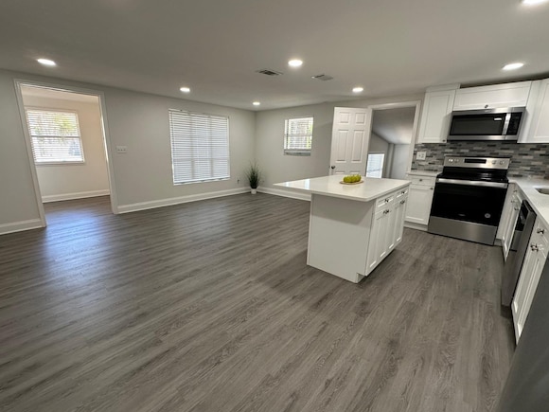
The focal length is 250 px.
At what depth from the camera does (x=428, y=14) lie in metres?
1.91

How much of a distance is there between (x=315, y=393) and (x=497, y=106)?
4419 mm

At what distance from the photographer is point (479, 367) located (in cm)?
168

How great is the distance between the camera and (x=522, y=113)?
3436 mm

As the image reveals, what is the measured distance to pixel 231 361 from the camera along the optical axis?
162cm

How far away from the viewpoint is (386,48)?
2.57m

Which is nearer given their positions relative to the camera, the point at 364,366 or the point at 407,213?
the point at 364,366

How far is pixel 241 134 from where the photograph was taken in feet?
22.9

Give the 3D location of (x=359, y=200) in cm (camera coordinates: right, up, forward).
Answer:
(74, 5, 219)

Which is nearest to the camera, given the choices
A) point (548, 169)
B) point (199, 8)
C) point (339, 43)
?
point (199, 8)

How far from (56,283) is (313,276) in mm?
2624

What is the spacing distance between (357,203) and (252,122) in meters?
5.50

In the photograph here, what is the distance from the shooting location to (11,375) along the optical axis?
1438mm

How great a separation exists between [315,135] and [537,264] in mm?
4861

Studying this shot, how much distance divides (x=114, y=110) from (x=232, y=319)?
454cm

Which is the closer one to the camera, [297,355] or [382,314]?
[297,355]

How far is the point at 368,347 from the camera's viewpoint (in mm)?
1798

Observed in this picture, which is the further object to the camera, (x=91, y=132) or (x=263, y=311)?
(x=91, y=132)

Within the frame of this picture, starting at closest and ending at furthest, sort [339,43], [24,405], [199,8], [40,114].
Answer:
[24,405] → [199,8] → [339,43] → [40,114]

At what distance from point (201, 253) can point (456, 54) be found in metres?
3.69

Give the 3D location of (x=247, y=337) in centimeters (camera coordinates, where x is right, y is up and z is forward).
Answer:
(-21, -97, 183)

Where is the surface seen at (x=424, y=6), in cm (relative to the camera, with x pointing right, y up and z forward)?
(108, 144, 180)

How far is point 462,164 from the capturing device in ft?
13.2
